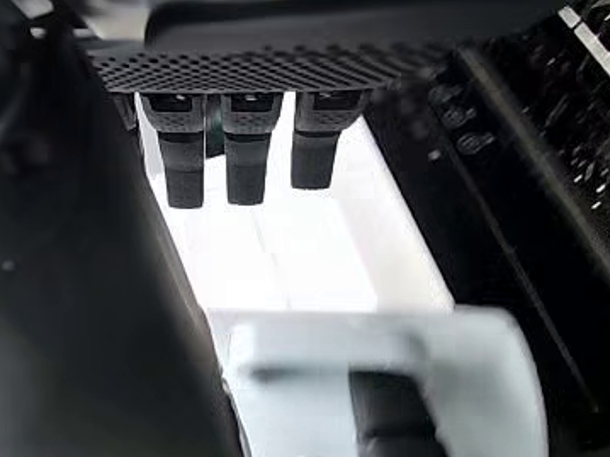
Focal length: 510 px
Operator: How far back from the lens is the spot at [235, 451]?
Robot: Approximately 3.5 inches.
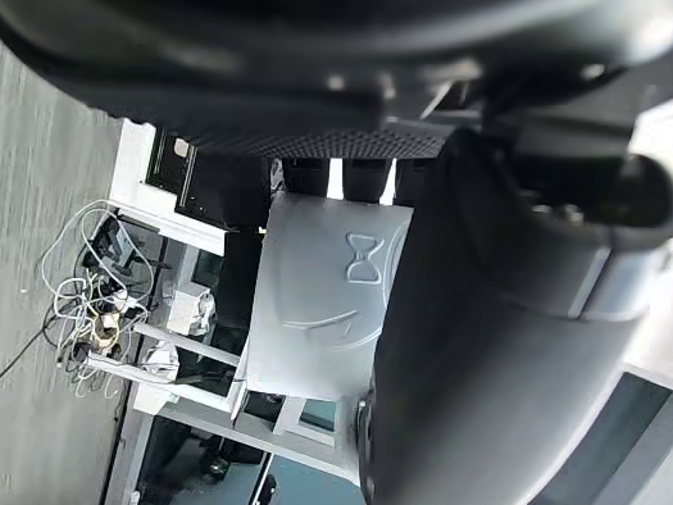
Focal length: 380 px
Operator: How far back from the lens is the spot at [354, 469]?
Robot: Approximately 3.4 inches.
